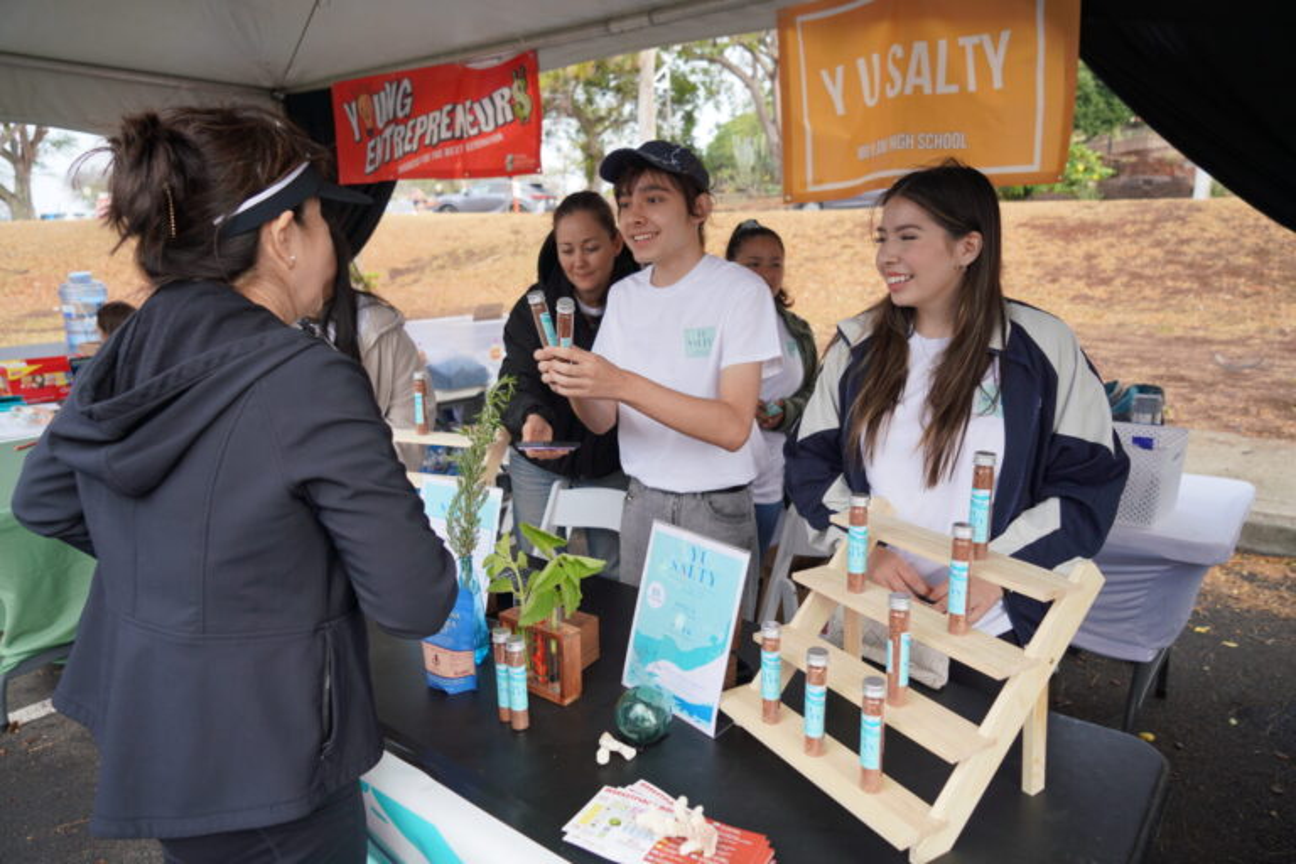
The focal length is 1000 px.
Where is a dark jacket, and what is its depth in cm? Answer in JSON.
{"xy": [226, 566], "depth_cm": 106.4}
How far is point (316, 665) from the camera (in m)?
1.107
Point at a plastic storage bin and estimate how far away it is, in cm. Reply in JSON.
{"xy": [1151, 471], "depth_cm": 248.4}
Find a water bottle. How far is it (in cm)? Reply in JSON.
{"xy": [81, 309], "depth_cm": 465.3}
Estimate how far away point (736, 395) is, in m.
1.802
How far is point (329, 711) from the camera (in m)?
1.135
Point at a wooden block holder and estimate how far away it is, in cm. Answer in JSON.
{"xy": [557, 655], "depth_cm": 145.8}
